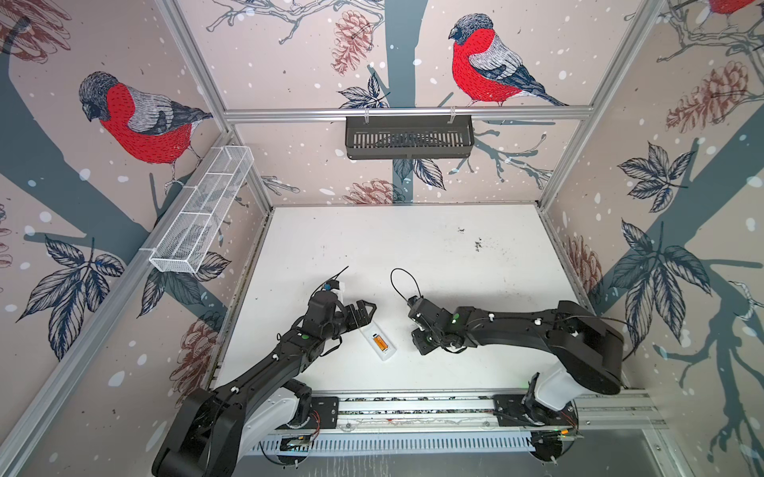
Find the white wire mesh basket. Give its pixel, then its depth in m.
(183, 245), 0.724 m
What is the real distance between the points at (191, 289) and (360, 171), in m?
0.701
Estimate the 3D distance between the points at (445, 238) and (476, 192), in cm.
27.5
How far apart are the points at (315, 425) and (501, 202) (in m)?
1.080
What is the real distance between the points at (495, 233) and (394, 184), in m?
0.459
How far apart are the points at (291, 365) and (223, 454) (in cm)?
17.5
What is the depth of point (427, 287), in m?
0.992
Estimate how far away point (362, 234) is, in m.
1.150
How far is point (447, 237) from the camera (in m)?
1.132
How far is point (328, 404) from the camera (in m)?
0.757
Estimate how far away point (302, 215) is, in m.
1.243
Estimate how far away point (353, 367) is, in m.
0.834
